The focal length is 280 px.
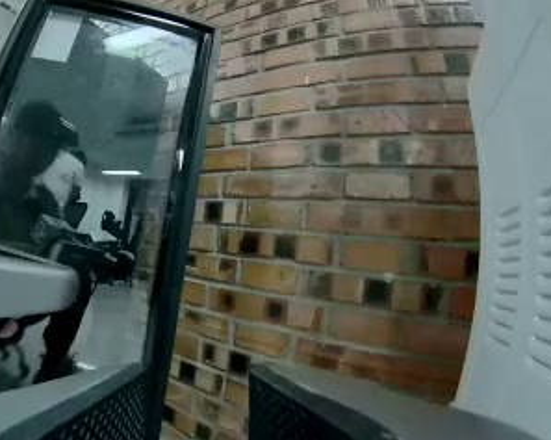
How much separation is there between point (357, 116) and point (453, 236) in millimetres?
266

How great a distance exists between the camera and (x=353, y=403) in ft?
0.253

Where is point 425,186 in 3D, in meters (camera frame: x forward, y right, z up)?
(0.467, 0.252, 0.055)

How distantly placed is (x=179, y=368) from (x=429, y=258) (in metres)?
0.537

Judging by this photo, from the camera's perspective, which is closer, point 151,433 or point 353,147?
point 151,433

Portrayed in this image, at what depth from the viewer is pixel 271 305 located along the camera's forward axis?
20.32 inches

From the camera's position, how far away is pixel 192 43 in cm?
47.4

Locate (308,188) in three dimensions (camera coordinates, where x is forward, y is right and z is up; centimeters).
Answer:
(53.1, 6.2, 5.8)

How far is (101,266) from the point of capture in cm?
36.8

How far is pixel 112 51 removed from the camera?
1.313ft

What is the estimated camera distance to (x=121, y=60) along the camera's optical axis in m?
0.408

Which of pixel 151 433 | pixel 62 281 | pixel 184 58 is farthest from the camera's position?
pixel 184 58

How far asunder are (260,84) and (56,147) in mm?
447

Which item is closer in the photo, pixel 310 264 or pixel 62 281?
pixel 62 281

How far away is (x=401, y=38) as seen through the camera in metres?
0.516

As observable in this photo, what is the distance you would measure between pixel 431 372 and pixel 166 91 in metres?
0.644

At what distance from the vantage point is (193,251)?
592 millimetres

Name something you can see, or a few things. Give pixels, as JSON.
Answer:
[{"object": "black-framed glass panel", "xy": [89, 242]}]
